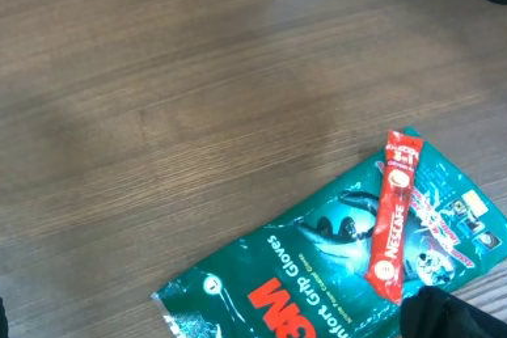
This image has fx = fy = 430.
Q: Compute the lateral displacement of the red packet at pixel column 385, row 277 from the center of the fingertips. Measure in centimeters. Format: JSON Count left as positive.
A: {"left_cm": -14.2}
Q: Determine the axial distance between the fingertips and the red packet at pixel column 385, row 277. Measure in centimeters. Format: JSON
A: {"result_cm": 19.5}
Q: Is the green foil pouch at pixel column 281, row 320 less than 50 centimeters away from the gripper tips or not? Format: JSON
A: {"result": true}
